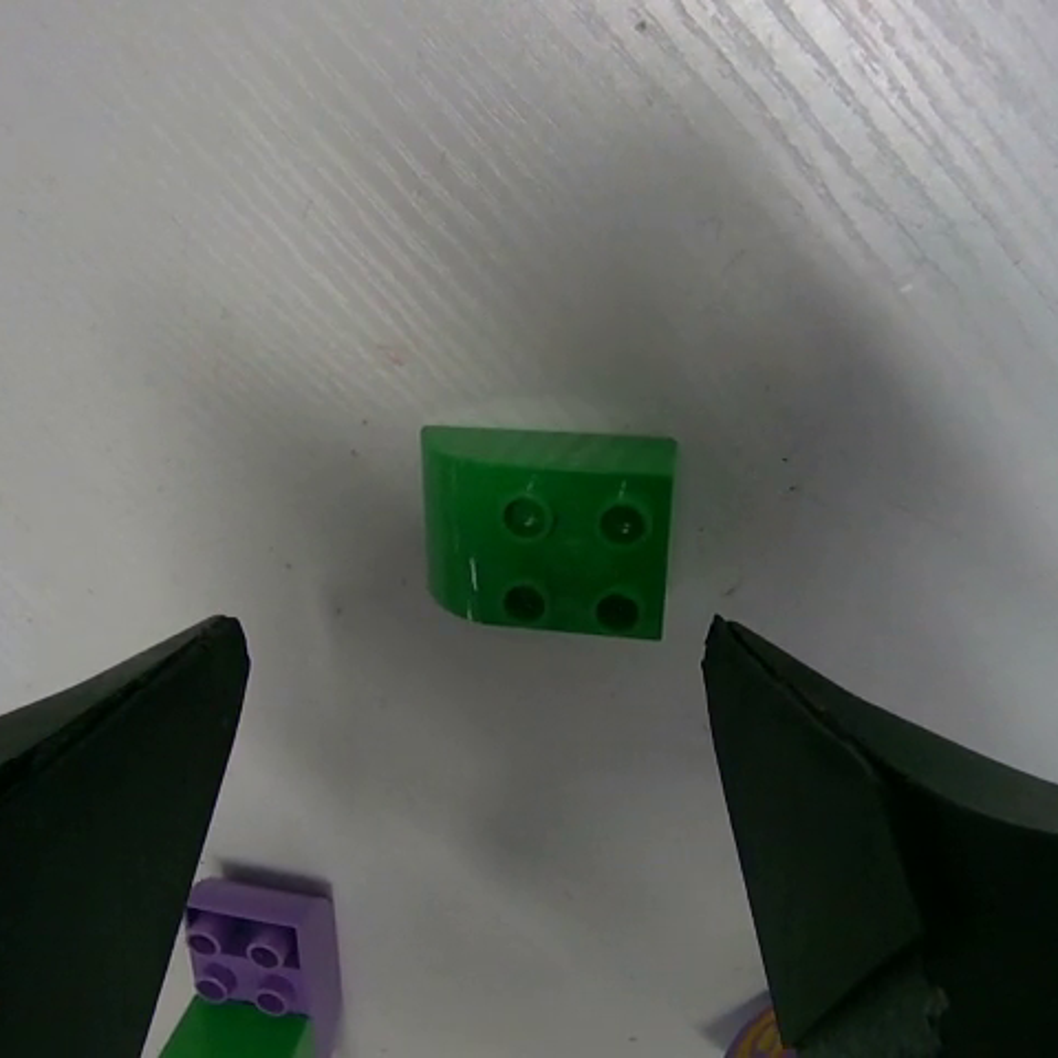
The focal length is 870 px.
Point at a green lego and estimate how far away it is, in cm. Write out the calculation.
Position in the image: (545, 523)
Edges: (539, 626), (549, 432)
Size in the image = sqrt((549 - 539)^2 + (626 - 432)^2) = 194 px
Real size ≈ 3.5 cm
Depth = focal length * real size / size in the image = 870 * 3.5 / 194 = 15.7 cm
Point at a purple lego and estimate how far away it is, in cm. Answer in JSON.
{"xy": [261, 942], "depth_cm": 20.5}
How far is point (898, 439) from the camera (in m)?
0.15
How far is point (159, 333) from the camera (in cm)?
16.7
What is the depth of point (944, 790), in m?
0.08
